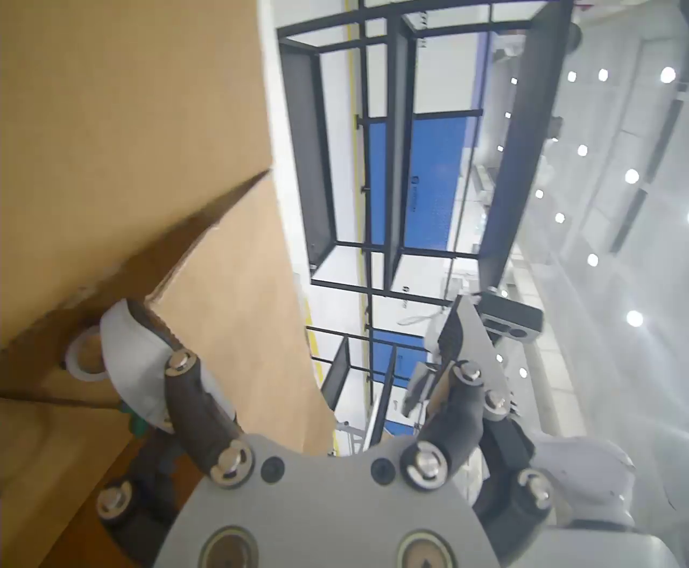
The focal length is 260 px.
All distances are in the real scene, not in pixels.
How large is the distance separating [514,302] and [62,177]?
0.36 m

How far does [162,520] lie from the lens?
6.0 centimetres

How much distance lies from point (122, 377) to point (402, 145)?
37.51 inches

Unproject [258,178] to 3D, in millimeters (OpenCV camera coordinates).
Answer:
(-40, -63, 145)

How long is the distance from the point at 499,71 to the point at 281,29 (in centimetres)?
254.8

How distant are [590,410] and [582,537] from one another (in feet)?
15.22

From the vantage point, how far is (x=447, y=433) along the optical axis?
0.06 m

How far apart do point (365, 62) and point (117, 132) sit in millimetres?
3009

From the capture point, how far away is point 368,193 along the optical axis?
3024mm

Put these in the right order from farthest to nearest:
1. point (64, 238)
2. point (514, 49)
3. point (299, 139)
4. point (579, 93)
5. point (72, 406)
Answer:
point (579, 93)
point (514, 49)
point (299, 139)
point (72, 406)
point (64, 238)

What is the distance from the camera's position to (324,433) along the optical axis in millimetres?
338

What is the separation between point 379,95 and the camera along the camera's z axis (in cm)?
243.1

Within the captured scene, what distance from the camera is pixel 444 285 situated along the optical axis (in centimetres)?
318.6

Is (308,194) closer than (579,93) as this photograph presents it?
Yes

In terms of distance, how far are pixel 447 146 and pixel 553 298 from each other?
3482 mm

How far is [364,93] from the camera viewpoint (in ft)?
8.10

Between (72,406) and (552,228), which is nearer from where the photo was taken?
(72,406)

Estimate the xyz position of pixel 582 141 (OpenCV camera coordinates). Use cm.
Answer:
(394.1, -228.9, 368.5)

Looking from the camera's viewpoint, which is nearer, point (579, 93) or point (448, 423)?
point (448, 423)

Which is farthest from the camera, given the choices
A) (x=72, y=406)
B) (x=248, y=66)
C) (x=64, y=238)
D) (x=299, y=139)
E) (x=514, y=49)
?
(x=514, y=49)

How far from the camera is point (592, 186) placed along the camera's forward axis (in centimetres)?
354.0

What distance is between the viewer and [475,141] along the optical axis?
7.552 ft

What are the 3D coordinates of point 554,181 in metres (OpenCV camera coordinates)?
(3.945, -1.874, 4.280)
